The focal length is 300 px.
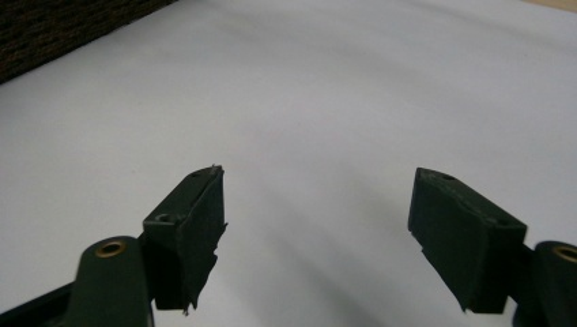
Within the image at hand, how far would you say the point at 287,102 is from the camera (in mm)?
239

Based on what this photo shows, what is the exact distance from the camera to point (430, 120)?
214 millimetres

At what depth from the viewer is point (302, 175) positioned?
0.643 ft

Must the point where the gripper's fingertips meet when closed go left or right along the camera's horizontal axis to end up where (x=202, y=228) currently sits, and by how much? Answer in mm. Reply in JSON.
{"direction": "left", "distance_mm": 32}

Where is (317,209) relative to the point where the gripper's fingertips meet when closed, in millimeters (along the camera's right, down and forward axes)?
(9, 21, 68)

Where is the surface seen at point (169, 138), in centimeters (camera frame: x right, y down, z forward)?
(-9.1, -1.9, 22.7)

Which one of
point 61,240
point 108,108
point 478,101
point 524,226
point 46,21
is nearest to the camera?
point 524,226

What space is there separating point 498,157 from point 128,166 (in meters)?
0.253

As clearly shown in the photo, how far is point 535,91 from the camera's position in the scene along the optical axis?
0.724 feet

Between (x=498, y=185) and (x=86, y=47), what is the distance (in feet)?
1.313

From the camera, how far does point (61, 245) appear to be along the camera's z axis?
18.1 centimetres

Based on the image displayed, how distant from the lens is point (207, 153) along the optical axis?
0.215m

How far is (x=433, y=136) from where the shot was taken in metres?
0.205

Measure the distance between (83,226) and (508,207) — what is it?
259mm

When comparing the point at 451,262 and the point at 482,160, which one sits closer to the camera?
the point at 451,262

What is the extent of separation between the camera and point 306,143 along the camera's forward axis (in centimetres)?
21.1

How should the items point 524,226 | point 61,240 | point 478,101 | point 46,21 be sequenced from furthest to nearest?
point 46,21, point 478,101, point 61,240, point 524,226

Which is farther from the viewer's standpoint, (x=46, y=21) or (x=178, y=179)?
(x=46, y=21)

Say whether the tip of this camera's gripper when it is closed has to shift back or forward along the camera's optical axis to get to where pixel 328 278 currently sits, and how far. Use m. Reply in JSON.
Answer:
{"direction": "forward", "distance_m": 0.043}

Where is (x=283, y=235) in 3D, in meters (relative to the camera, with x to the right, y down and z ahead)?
(-0.002, 0.042, 0.172)

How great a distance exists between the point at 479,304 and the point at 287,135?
0.537 ft

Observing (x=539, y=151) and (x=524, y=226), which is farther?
(x=539, y=151)

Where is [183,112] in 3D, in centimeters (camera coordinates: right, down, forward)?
(-8.6, -4.2, 24.3)

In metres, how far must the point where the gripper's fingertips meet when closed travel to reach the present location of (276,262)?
0.072

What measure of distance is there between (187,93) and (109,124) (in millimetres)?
68

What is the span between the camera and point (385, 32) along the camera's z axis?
0.286 m

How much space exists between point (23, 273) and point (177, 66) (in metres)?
0.199
